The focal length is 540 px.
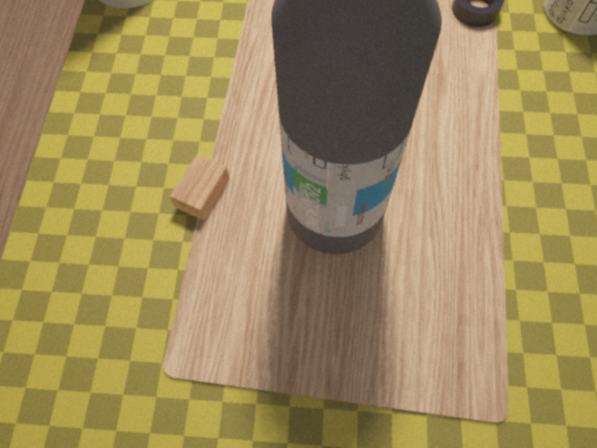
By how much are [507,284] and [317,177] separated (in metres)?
0.21

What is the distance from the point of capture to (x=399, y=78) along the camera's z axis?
0.860ft

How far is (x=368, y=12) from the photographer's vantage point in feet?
0.78

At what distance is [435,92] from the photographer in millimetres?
539

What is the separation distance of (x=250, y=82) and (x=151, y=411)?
322 millimetres

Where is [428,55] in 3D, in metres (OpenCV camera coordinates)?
(0.064, -0.083, 0.266)

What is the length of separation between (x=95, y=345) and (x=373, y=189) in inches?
10.27

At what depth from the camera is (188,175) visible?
480 mm

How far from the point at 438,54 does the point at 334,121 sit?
321mm

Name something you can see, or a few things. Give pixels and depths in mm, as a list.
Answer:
- block [200, 187]: 475 mm

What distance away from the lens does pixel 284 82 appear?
291 millimetres

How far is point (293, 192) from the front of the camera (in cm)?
40.3

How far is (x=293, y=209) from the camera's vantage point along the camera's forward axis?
432 mm

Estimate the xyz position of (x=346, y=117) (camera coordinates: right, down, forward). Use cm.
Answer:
(2.5, -5.7, 28.5)

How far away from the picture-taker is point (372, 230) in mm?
452
